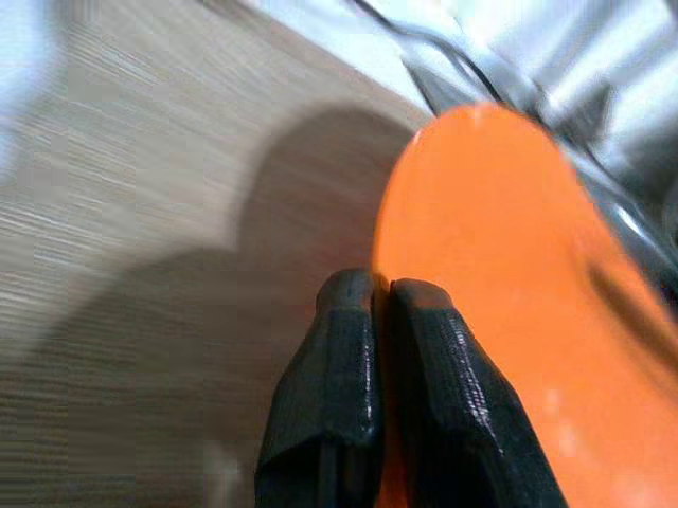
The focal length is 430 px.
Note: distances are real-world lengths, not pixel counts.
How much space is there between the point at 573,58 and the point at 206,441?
0.555 meters

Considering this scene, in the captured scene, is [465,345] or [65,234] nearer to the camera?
[465,345]

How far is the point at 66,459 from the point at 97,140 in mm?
76

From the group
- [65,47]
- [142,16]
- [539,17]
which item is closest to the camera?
[65,47]

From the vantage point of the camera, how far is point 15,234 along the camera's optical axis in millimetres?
85

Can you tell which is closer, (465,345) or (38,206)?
(465,345)

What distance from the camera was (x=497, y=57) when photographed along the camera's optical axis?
45.0 centimetres

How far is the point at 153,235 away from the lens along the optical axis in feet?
0.343

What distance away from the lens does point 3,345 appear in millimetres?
76

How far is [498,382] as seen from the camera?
64 millimetres

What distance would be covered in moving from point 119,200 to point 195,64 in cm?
7.9

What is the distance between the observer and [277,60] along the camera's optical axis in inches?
7.80

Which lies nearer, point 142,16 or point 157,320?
point 157,320

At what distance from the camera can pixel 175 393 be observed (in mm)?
88

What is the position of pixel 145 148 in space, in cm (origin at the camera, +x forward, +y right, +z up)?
(11.9, -5.5, 3.0)

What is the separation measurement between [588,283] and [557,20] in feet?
1.197

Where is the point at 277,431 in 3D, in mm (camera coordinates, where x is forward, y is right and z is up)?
(61, -9, -25)

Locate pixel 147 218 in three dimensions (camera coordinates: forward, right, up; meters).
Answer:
(0.106, -0.048, 0.010)

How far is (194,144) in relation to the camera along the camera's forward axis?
13.2cm

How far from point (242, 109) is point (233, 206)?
2.04 inches

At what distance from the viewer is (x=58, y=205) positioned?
0.094 m

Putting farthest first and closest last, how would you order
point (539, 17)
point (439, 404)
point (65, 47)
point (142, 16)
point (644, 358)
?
point (539, 17), point (644, 358), point (142, 16), point (65, 47), point (439, 404)
